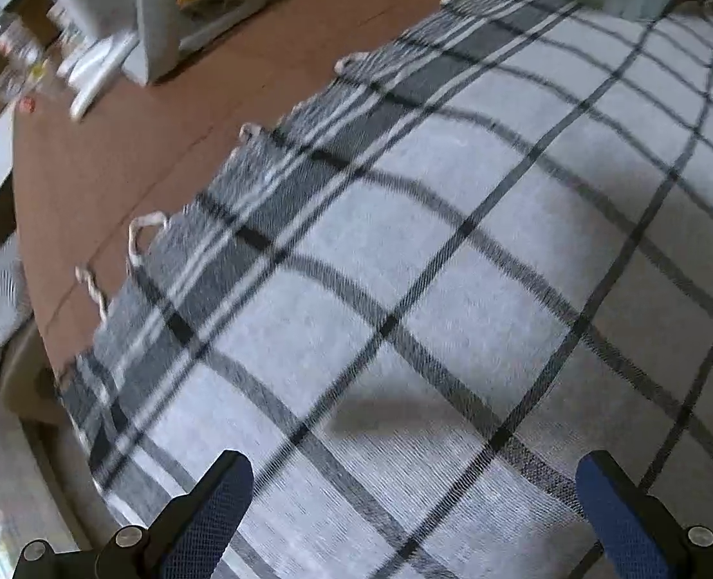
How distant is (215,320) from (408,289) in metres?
0.087

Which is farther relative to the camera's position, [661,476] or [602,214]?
[602,214]

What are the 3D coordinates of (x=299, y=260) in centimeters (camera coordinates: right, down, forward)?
(-2.5, -1.3, 17.2)

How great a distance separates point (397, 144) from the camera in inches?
7.28

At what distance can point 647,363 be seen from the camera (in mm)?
123

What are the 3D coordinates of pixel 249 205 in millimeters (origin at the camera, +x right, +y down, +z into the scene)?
(-54, -43, 192)

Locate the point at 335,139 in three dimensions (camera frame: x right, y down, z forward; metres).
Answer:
(-0.012, -0.077, 0.194)

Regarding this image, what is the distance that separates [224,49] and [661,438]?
1.281 ft

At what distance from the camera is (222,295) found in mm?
175

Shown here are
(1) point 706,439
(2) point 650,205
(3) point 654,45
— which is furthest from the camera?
(3) point 654,45

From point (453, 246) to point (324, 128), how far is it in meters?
0.099

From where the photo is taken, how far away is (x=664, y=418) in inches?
4.47

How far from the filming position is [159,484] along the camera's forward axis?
0.489 feet

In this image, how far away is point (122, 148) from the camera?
10.19 inches

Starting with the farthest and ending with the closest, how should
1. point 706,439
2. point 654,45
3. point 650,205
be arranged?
point 654,45 > point 650,205 > point 706,439

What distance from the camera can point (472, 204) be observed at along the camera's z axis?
0.539ft

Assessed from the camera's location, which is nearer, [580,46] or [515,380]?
[515,380]

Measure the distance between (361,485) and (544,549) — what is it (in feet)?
0.240

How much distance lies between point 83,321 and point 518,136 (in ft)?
0.870

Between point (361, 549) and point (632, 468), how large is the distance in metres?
0.109

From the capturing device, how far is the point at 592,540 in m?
0.104

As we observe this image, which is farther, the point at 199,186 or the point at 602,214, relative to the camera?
the point at 199,186

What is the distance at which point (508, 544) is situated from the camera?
11.2cm
